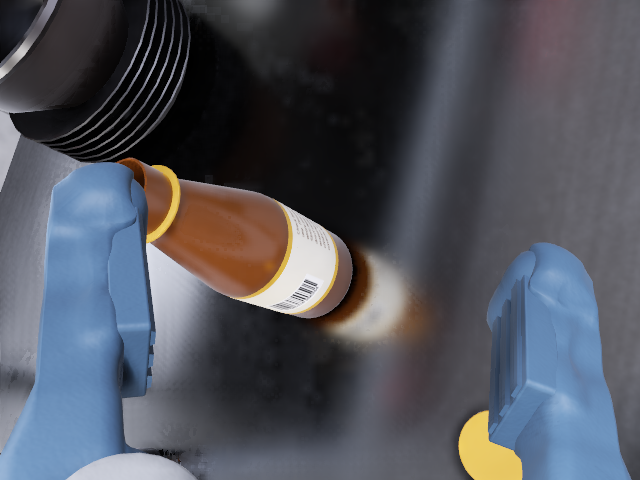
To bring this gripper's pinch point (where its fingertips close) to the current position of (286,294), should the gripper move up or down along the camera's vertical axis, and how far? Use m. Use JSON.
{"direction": "down", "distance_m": 0.029}

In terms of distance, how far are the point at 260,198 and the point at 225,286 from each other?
50mm

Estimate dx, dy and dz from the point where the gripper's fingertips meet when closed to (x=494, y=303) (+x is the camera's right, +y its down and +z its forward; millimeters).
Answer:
(35, 12, 1)

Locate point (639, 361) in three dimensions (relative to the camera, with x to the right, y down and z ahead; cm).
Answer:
(15.6, 5.9, 28.8)

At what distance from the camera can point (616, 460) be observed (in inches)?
3.32

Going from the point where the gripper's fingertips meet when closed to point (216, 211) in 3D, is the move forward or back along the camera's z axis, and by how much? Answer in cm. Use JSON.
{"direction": "forward", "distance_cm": 15.9}

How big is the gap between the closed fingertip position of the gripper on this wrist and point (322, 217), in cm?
28.3

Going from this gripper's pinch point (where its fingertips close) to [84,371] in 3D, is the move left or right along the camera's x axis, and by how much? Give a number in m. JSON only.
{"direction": "left", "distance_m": 0.032}

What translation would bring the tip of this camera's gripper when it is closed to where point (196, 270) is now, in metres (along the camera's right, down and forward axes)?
(-0.064, 0.014, 0.173)

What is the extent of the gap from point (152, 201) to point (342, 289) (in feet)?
0.503

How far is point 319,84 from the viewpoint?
17.26 inches

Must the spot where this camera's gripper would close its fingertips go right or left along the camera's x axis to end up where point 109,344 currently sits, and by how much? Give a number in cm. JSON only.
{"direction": "left", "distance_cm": 3.1}

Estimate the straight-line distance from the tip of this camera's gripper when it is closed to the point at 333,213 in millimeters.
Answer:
279

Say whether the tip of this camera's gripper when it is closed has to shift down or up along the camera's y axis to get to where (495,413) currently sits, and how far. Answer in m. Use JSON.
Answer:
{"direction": "down", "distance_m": 0.028}

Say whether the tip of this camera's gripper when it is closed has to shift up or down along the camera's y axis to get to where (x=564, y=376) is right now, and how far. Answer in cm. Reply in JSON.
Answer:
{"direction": "down", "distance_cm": 2.1}

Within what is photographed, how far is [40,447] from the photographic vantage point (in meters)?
0.067

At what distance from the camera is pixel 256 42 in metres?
0.484

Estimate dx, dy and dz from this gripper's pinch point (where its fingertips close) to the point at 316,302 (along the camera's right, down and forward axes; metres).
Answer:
(-0.004, 0.037, 0.235)

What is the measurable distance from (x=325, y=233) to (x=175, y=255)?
10.7 cm

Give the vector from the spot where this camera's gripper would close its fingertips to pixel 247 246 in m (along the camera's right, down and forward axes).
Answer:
(-0.038, 0.002, 0.172)
